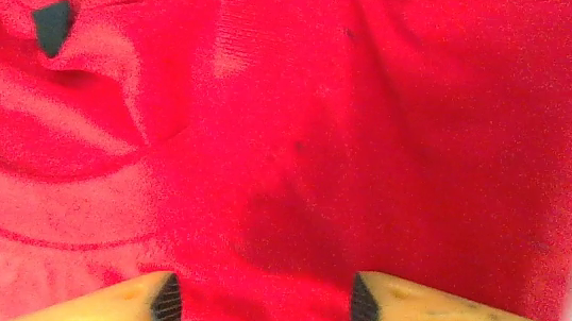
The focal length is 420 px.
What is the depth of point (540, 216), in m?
0.092
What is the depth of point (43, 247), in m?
0.140
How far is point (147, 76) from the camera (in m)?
0.115
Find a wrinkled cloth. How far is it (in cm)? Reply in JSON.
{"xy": [370, 89], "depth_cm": 10.2}
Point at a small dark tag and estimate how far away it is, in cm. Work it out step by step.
Location: (53, 24)
Endpoints: (51, 5), (60, 48)
Size in pixels = sqrt((60 - 51)**2 + (48 - 5)**2) = 44 px
True size ~ 1.4 cm
Depth = focal length * true size / size in pixels = 420 * 1.4 / 44 = 13.4 cm
